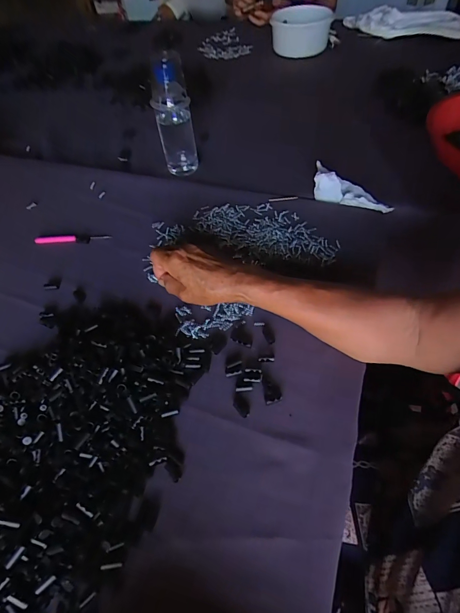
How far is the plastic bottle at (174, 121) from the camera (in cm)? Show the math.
Endpoints: (158, 52), (186, 176)
Real size ≈ 20.9 cm
Size in the image = √((186 − 158)² + (176 − 52)²) = 127 px
Focal length ≈ 350 px
Distance from the camera = focal length × real size / size in the image = 350 × 20.9 / 127 = 57.6 cm
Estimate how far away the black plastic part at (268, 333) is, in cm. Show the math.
Endpoints: (264, 322), (273, 344)
Real size ≈ 2.7 cm
Size in the image = √((273 − 264)² + (344 − 322)²) = 24 px
Distance from the camera = focal length × real size / size in the image = 350 × 2.7 / 24 = 39.4 cm
